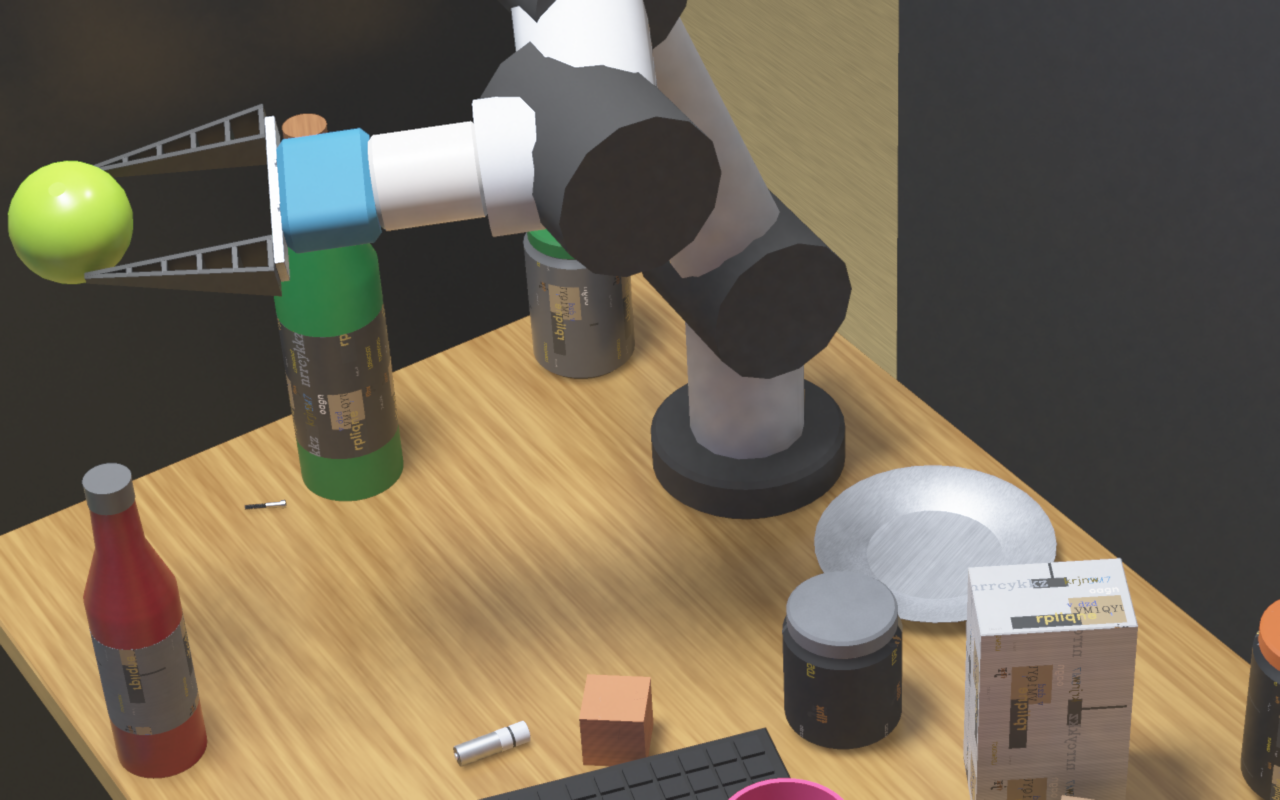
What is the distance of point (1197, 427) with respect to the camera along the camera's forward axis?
225.3cm

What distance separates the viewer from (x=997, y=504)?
209.2 cm

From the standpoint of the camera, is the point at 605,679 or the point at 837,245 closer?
the point at 605,679

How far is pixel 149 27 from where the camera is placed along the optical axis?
7.492 feet

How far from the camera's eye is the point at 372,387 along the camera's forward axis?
6.881ft

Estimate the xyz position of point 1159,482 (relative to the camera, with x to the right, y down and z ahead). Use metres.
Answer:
(0.412, 0.065, 2.327)

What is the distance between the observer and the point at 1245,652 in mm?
2313

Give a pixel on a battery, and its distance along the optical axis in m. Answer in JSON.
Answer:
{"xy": [491, 743], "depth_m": 1.923}

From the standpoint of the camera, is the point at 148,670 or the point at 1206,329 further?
the point at 1206,329

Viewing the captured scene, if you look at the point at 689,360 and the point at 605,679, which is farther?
the point at 689,360

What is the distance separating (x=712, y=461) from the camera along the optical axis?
2.108m

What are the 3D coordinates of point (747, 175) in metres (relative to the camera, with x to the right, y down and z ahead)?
(0.072, -0.151, 1.971)

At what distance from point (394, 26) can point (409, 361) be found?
0.336 m

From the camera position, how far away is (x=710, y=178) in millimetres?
1759

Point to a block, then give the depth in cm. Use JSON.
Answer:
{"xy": [615, 719], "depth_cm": 189.3}

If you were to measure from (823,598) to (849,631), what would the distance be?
3.6 cm

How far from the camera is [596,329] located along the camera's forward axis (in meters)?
2.217

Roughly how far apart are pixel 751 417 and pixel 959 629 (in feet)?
0.709

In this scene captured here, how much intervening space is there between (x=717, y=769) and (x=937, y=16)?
0.739 meters
